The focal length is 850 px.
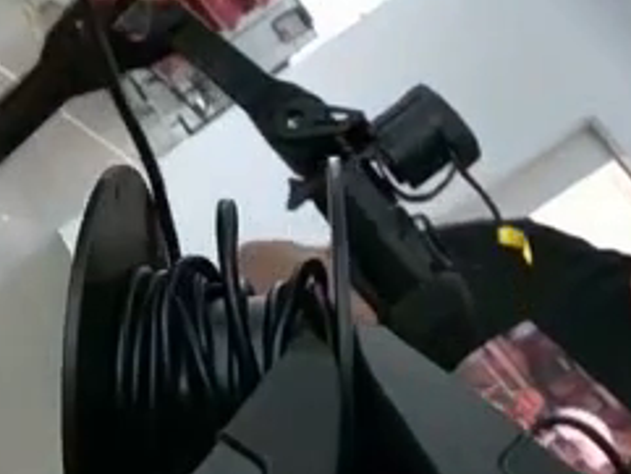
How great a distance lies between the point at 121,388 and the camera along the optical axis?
0.400 ft

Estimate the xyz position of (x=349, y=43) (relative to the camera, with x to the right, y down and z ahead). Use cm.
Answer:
(15.0, -88.2, 386.2)

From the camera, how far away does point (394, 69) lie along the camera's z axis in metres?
3.795

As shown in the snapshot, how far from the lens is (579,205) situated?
11.624 feet

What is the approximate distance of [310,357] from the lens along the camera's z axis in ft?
0.305

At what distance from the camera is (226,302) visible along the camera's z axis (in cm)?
12.6

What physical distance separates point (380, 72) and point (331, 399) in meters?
3.816

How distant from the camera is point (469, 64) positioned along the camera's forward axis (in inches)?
145.78

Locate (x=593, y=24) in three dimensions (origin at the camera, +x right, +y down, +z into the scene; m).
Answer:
(1.145, -0.881, 3.577)

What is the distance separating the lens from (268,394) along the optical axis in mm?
82

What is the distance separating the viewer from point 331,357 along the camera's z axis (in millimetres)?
93

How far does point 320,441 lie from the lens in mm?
73

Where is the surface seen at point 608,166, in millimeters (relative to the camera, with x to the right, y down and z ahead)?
(1189, -290, 3536)
